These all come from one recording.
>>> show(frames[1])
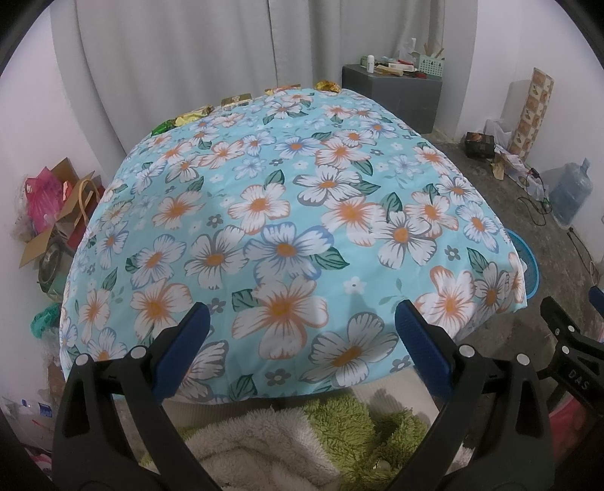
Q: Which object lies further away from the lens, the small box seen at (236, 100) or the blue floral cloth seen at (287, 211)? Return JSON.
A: {"result": "small box"}
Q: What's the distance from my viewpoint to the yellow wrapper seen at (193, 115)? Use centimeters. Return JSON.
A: {"result_cm": 44.7}
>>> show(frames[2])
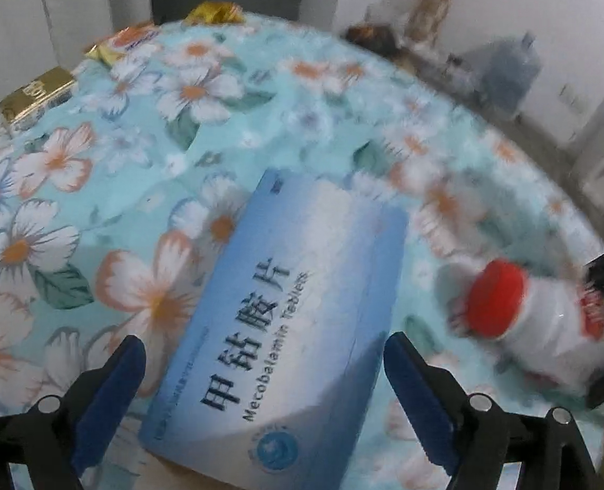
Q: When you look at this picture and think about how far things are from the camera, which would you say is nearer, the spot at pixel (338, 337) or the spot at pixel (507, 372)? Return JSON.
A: {"result": "spot at pixel (338, 337)"}
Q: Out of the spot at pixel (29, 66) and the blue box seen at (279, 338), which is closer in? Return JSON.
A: {"result": "blue box seen at (279, 338)"}
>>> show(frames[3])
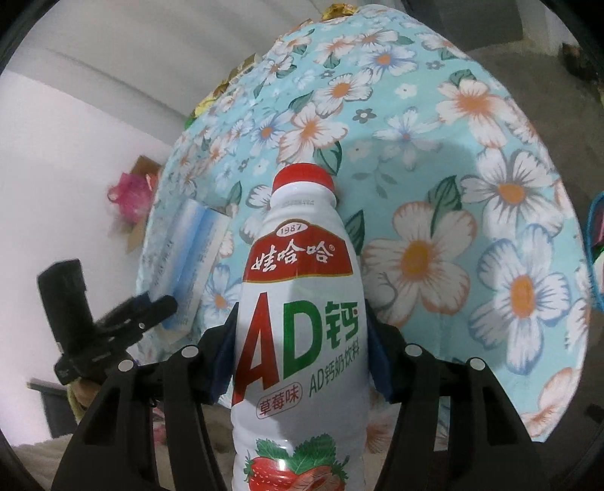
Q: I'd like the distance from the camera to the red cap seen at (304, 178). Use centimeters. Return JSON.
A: {"result_cm": 12.9}
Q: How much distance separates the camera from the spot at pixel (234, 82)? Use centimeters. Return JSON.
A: {"result_cm": 37.1}
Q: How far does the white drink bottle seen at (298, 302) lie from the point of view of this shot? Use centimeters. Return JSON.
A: {"result_cm": 8.4}
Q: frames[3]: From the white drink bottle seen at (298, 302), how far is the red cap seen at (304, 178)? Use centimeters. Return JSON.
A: {"result_cm": 7.5}
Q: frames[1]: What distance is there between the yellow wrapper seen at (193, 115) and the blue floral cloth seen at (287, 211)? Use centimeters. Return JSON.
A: {"result_cm": 42.1}
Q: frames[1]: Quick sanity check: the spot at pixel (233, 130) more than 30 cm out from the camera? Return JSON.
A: {"result": true}
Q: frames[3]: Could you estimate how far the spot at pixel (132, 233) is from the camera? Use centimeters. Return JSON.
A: {"result_cm": 114.0}
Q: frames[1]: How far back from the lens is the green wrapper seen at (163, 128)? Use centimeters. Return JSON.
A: {"result_cm": 45.6}
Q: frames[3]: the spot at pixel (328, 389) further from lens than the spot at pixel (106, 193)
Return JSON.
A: {"result": false}
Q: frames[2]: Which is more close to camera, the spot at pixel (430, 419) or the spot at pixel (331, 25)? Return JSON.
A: {"result": "spot at pixel (430, 419)"}
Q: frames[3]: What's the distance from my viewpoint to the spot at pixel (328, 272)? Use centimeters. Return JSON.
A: {"result_cm": 9.2}
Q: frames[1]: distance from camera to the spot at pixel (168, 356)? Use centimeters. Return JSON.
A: {"result_cm": 6.2}
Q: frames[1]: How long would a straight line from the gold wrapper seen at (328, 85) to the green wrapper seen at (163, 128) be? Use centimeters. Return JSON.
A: {"result_cm": 42.7}
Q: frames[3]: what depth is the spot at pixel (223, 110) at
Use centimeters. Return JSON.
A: {"result_cm": 33.9}
